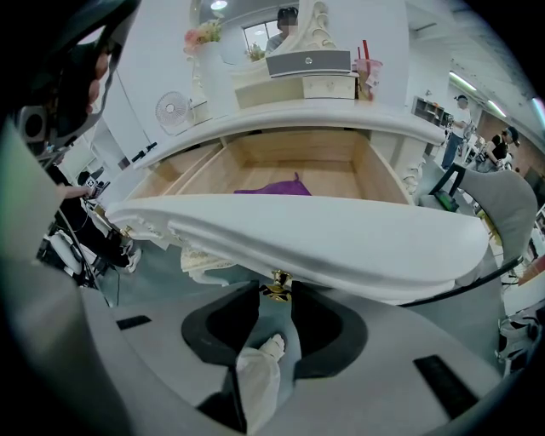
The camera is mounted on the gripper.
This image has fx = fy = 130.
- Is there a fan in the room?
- Yes, a round fan is visible on the left side behind the furniture.
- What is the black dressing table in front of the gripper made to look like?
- The dressing table is white, not black, and has ornate carved decoration.
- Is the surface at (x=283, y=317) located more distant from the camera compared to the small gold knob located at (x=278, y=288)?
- Yes
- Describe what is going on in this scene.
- A gripper with black jaws is at the front of an ornate white dressing table, where a wooden-lined drawer is pulled out with a piece of purple cloth inside. Boxes, flowers and a drink cup sit on the tabletop in front of a mirror. Other people and equipment can be seen around the bright room behind it.
